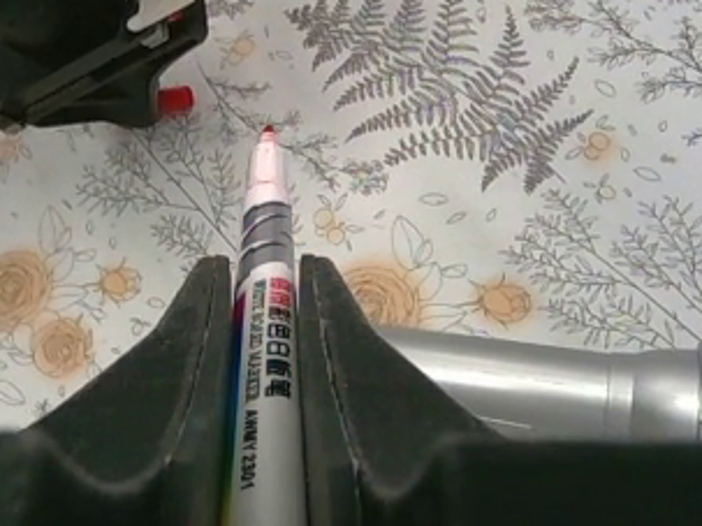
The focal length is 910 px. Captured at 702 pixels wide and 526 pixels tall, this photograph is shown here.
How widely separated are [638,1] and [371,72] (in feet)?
0.419

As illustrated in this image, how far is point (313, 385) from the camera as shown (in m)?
0.101

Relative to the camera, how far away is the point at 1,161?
452mm

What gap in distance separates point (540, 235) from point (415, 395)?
1.017 ft

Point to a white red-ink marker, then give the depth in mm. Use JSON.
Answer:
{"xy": [265, 290], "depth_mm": 143}

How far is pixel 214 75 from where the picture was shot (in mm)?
448

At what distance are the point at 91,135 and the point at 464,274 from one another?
0.199 metres

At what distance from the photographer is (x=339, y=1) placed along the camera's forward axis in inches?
17.76

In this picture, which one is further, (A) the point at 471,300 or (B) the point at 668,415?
(A) the point at 471,300

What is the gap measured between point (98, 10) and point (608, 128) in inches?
8.80

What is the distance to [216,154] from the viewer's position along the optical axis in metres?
0.433

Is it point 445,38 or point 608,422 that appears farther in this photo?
point 445,38

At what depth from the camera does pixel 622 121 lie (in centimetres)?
40.4

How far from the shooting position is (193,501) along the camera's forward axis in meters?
0.076

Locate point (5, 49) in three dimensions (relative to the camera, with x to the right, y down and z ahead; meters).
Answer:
(-0.139, -0.085, 0.349)

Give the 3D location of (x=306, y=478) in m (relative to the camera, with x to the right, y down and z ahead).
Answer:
(-0.005, 0.024, 0.106)

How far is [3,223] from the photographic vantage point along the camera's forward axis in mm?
439

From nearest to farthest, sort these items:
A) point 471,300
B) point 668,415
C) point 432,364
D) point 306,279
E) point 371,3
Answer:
point 306,279, point 668,415, point 432,364, point 471,300, point 371,3
